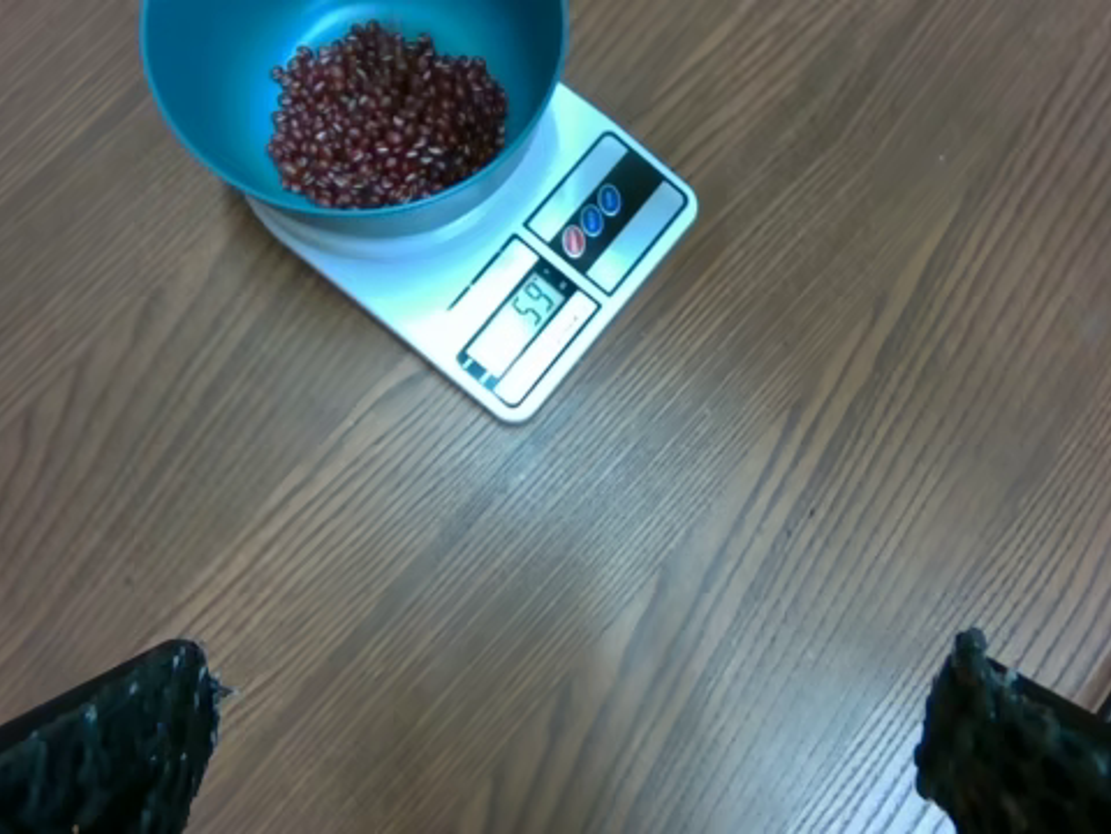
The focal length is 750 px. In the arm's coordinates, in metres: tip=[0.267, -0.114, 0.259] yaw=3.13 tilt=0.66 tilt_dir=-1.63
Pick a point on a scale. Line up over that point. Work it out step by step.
Scale: pixel (498, 290)
Spot straight below the gripper: (558, 603)
Gap right in the picture: about -0.031 m
Gap up in the picture: about 0.147 m
Picture right, in the arm's axes = (cos(yaw), sin(yaw)) = (cos(3.13), sin(3.13)) = (-1.000, 0.012)
Picture up, in the arm's axes = (-sin(yaw), cos(yaw)) = (-0.012, -1.000)
Move = gap right * picture right + gap up * picture up = -0.031 * (-1.000, 0.012) + 0.147 * (-0.012, -1.000) = (0.029, -0.147) m
Target = tip + move = (0.267, -0.114) + (0.029, -0.147) = (0.296, -0.261) m
Length of the move = sqrt(0.029^2 + (-0.147)^2) = 0.150 m
Lined up before moving (within 0.02 m)? 0.150 >= 0.02, so no
